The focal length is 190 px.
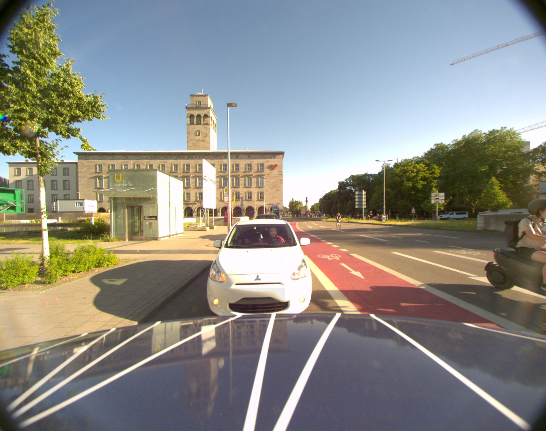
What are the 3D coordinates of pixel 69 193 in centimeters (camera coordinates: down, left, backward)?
(-742, 6227, -5838)

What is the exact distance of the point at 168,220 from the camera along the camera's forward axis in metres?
12.4

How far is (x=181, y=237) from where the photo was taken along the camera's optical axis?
14.0 meters

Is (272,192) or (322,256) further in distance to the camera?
(272,192)

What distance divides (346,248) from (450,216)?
168 feet

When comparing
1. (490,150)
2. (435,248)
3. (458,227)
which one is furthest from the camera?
(490,150)

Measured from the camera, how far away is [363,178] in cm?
7297

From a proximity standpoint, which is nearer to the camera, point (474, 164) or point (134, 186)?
point (134, 186)

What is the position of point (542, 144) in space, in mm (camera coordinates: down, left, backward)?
(-19434, -71489, -51090)

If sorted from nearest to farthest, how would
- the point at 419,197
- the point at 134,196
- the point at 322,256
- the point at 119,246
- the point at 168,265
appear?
the point at 168,265, the point at 322,256, the point at 119,246, the point at 134,196, the point at 419,197

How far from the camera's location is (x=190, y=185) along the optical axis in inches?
2416

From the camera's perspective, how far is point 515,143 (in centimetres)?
5121

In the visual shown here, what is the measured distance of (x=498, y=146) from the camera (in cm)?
5269

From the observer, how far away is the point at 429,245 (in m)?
9.34

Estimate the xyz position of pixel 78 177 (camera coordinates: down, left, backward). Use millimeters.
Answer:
(-12164, 59828, -58772)

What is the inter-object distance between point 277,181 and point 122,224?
1848 inches

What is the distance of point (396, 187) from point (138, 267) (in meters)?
62.3

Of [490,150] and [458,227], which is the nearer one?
[458,227]

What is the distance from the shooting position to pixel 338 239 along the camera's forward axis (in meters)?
12.1

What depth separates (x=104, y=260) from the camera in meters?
5.70

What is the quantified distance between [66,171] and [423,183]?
103 metres

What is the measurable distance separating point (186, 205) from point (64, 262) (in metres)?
53.7

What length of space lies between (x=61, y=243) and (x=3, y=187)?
5949 cm
